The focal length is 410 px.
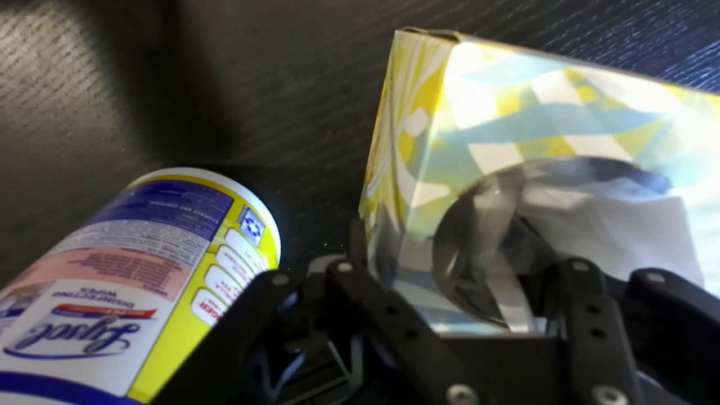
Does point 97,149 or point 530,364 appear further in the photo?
point 97,149

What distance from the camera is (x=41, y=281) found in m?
0.14

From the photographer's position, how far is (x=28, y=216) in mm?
260

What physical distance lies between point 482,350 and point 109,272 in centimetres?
13.1

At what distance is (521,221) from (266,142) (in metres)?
0.17

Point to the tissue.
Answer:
(624, 237)

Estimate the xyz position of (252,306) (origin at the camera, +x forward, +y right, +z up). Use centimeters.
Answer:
(10.3, -2.7, -2.6)

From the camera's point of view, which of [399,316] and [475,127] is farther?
[475,127]

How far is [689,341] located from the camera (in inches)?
4.18

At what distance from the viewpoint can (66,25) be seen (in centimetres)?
21.8

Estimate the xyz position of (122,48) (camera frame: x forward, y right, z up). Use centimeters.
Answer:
(22.5, -13.1, 8.5)

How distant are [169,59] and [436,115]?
18.1cm

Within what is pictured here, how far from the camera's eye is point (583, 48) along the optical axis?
245 mm

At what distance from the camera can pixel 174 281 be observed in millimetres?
159

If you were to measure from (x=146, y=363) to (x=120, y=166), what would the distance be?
0.17 metres

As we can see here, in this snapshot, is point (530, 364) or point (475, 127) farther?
point (475, 127)

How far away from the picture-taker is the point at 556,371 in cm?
8.5

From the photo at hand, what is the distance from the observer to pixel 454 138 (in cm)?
11.8

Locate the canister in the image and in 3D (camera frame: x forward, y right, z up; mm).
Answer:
(135, 252), at (163, -89, -19)
